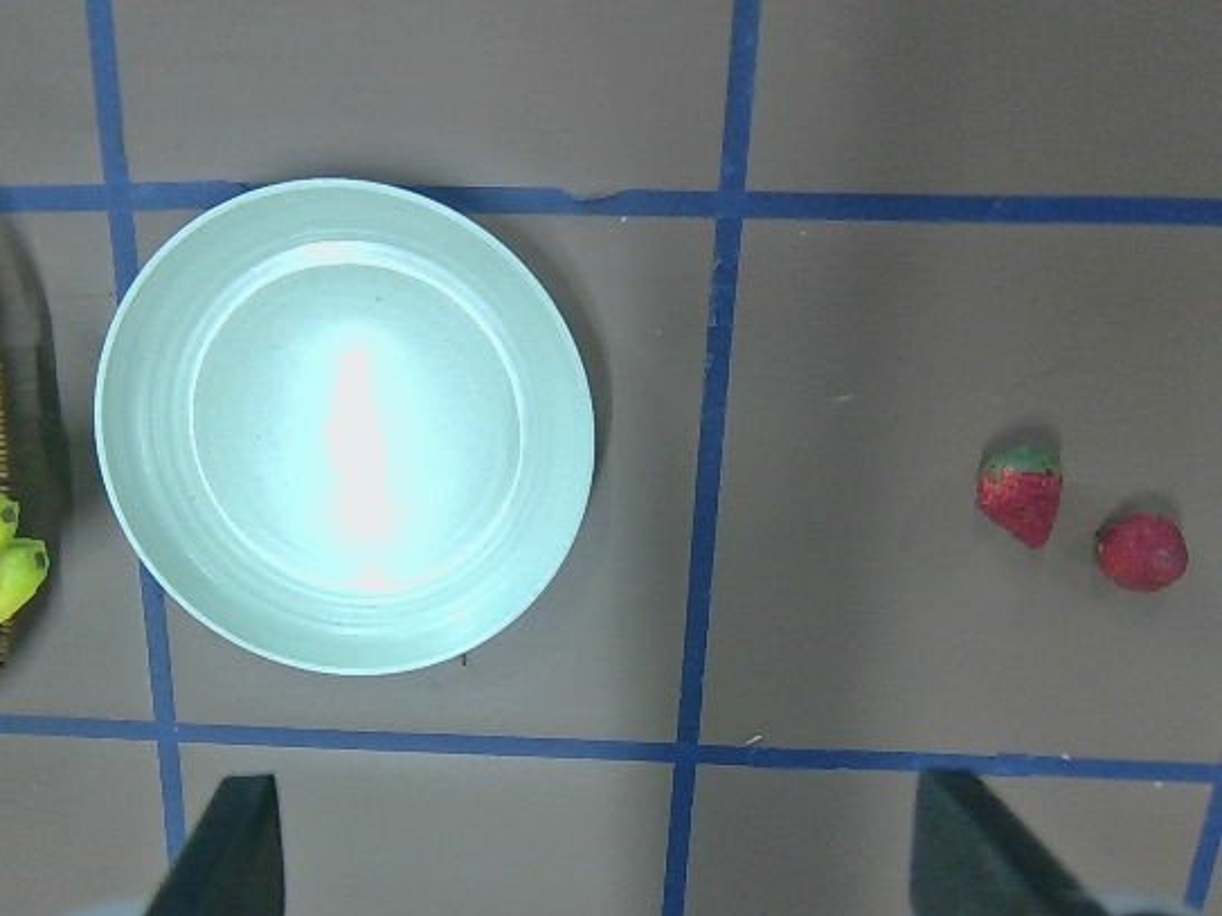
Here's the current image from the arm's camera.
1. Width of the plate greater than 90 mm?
Yes
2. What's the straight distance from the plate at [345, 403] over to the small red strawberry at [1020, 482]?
Around 266 mm
